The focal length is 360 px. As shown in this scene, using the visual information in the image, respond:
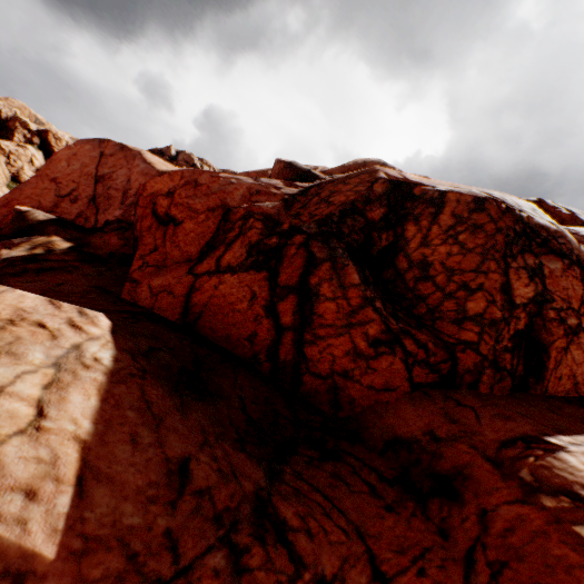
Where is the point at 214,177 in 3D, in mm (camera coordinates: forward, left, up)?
(13577, 2953, 4286)

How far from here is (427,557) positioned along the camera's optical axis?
20.8 feet

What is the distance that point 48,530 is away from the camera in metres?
3.91

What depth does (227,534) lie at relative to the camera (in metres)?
5.24

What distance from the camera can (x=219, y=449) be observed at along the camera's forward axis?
6.04 metres

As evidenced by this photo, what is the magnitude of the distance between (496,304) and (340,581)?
7.74 metres

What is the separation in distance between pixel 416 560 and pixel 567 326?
7979 millimetres

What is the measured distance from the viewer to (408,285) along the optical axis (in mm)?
10880

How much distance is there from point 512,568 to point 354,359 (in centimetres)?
514

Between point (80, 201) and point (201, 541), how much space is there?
2965 cm

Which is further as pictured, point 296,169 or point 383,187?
point 296,169

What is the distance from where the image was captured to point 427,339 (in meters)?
9.58

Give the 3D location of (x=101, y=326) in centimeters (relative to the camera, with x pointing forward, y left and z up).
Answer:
(639, 349, -64)

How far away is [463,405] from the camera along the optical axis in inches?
350

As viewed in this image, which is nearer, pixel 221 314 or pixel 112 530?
pixel 112 530

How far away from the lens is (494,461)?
7269mm

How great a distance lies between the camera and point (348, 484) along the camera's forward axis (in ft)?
23.4

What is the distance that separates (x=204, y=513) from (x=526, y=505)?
5.64 m

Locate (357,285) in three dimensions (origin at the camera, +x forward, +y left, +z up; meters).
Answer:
(9.98, -1.81, 0.16)

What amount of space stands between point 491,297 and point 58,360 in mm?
10186

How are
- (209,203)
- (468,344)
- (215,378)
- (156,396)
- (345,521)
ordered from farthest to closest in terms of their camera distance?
1. (209,203)
2. (468,344)
3. (215,378)
4. (345,521)
5. (156,396)

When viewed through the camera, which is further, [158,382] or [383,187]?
[383,187]

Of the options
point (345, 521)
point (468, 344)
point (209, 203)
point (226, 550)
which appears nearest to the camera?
point (226, 550)
